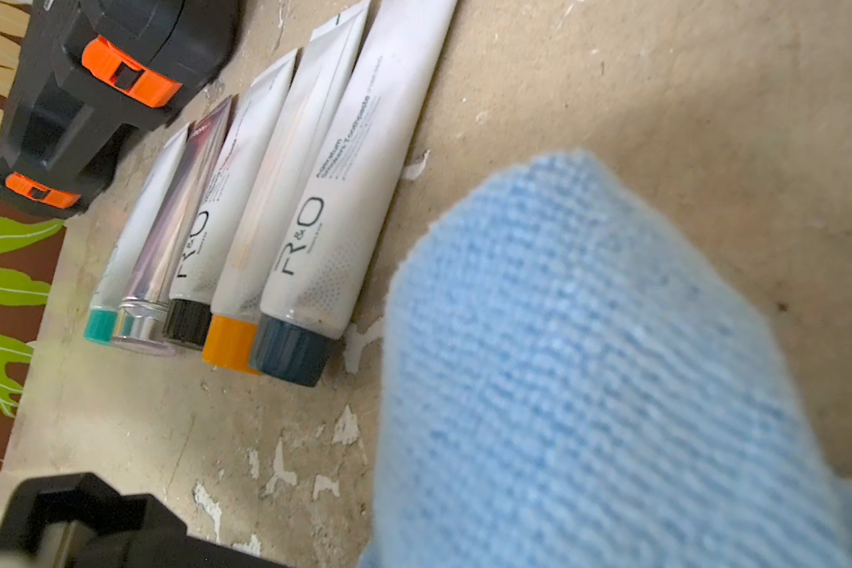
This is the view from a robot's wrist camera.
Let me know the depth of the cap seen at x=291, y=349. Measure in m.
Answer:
0.16 m, roughly.
